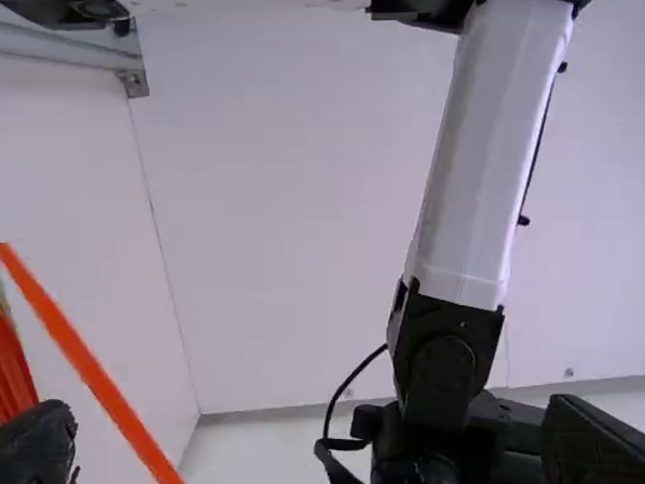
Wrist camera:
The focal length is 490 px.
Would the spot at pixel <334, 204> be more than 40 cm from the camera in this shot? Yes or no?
yes
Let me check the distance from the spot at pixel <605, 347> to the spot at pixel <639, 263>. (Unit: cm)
16.6 cm
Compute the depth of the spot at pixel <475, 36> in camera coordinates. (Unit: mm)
277 mm
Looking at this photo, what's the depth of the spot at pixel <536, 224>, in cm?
84.5 cm
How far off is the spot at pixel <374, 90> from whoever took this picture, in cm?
78.9 cm
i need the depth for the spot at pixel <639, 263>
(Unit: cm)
85.7 cm
